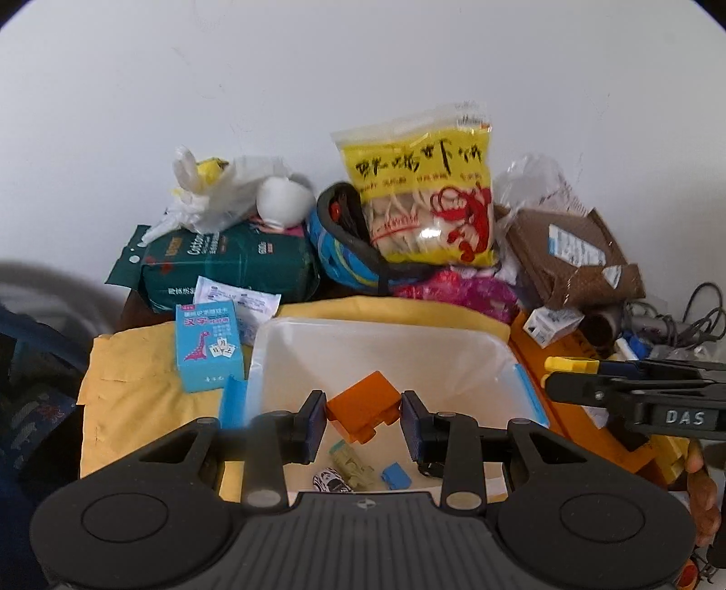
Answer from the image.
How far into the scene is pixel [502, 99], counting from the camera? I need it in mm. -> 505 mm.
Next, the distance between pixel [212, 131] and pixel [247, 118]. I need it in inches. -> Best guess: 2.5 in.
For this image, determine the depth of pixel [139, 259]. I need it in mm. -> Its depth is about 469 mm.
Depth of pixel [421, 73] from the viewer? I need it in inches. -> It's about 18.2 in away.
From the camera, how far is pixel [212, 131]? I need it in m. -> 0.474 m or so.
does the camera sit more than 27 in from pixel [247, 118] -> No.
